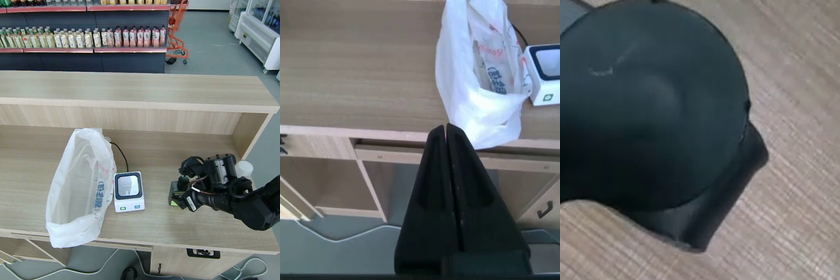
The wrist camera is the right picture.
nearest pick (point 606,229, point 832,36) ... point 606,229
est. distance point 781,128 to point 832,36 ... 52 mm
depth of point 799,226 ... 220 mm
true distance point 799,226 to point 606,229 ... 91 mm
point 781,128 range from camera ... 222 mm
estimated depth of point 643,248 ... 201 mm
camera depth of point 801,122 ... 225 mm
